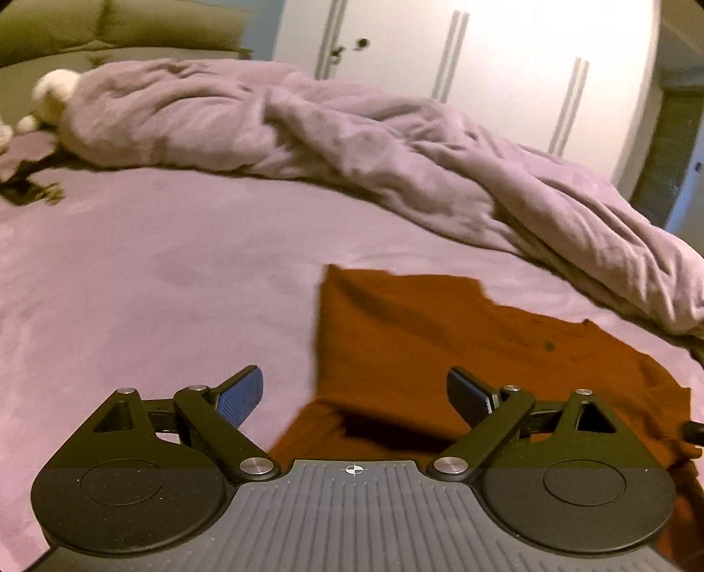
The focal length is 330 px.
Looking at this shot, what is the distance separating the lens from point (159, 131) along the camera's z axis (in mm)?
484

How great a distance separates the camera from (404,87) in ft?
5.884

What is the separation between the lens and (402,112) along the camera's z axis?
2.537 feet

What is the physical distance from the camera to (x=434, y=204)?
1.709ft

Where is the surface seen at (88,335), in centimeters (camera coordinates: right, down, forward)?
(-21.1, 3.6, 19.9)

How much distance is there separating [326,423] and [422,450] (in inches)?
2.39

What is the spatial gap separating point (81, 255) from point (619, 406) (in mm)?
595

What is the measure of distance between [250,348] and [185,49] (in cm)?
151.7

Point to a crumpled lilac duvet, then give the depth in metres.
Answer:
(352,145), 0.548 metres

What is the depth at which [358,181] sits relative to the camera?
0.558 meters

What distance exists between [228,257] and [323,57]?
2.147 m

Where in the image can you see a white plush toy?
(53, 88)

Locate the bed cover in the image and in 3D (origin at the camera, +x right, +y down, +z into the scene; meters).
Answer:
[154, 273], at (-0.196, -0.016, 0.283)

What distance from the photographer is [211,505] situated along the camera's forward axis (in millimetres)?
46

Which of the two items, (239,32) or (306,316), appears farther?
(239,32)

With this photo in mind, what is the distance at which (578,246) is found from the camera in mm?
444

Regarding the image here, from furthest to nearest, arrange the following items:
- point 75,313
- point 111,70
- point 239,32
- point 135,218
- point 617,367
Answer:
1. point 239,32
2. point 111,70
3. point 135,218
4. point 617,367
5. point 75,313

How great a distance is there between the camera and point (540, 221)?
1.548 ft

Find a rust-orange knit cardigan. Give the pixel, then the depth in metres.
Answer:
[440, 335], 0.278 metres

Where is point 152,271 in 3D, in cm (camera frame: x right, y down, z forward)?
(-20.1, -1.8, 28.5)

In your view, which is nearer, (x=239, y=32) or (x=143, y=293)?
(x=143, y=293)
